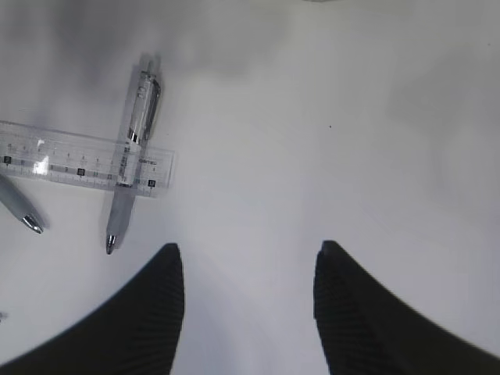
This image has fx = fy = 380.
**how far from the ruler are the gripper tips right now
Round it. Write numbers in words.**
twenty-one centimetres

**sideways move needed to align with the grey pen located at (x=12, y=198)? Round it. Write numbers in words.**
seventeen centimetres to the left

